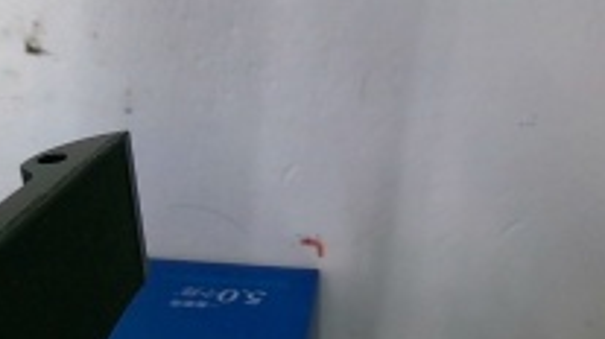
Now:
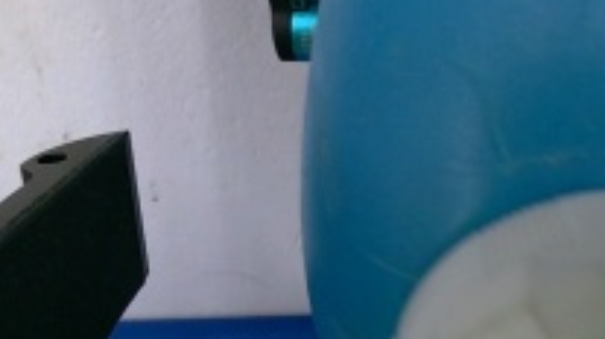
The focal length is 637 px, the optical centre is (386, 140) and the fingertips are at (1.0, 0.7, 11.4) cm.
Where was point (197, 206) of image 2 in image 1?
[175, 123]
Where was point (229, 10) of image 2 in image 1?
out of view
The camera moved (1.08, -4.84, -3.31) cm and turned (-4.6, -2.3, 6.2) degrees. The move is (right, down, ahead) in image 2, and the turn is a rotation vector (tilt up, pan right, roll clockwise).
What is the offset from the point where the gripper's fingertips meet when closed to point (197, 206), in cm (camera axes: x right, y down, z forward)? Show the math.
Match in image 1: (175, 123)
Lens distortion: small
Corrected for the turn = (175, 123) rotated by (4.6, 2.3, -6.2) degrees = (199, 94)
Parallax in y = 94 - 206 = -112 px
Pixels from centre = 94 - 140 = -46 px
Depth = (focal length * move down - pixels from centre * move ahead) / parallax = (637 * (-4.84) - (-46) * (-3.31)) / (-112) = (-3083.08 - 152.26) / (-112) = -3235.34 / (-112) = 28.9 cm
Right of the camera = (x - centre x) * depth / focal length = (197 - 386) * 28.9 / 637 = -8.6 cm
Down from the camera = (y - centre y) * depth / focal length = (206 - 140) * 28.9 / 637 = 3.0 cm
Offset = (right, down, depth) - fingertips = (-8.6, 3.0, 28.9) - (1.0, 0.7, 11.4) = (-9.6, 2.3, 17.5) cm
Is that point where the fingertips would close? no
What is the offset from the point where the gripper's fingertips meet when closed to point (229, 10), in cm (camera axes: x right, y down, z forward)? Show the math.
Match in image 1: out of view, so can't triangulate
Depth by eye ~ 26.2 cm
Right of the camera = (x - centre x) * depth / focal length = (229 - 386) * 26.2 / 637 = -6.5 cm
Down from the camera = (y - centre y) * depth / focal length = (10 - 140) * 26.2 / 637 = -5.3 cm
Offset = (right, down, depth) - fingertips = (-6.5, -5.3, 26.2) - (1.0, 0.7, 11.4) = (-7.5, -6.0, 14.8) cm
Is that point where the fingertips would close? no
